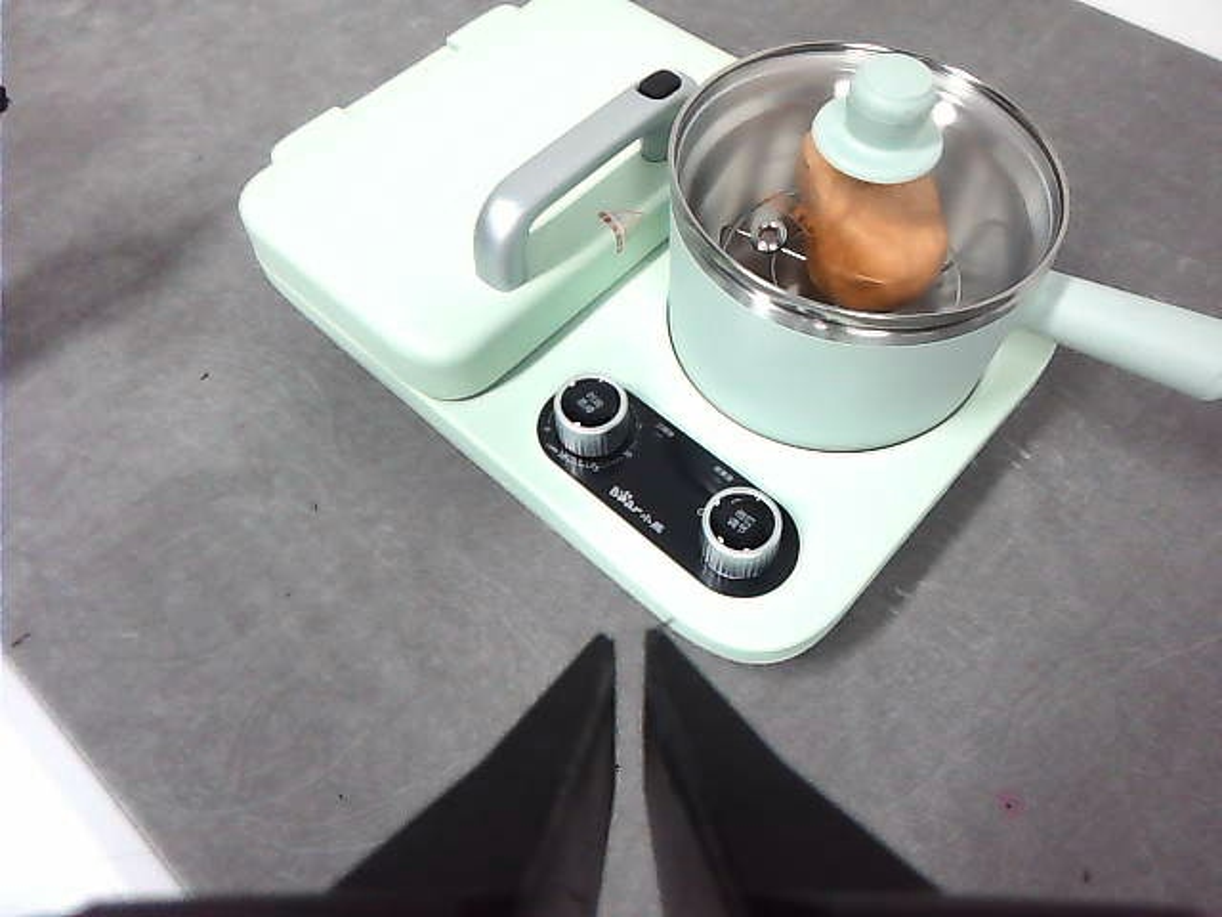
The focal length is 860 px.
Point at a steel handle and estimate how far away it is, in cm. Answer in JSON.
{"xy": [642, 113], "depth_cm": 39.4}
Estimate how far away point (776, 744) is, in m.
0.38
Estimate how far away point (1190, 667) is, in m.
0.39
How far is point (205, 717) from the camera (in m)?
0.39
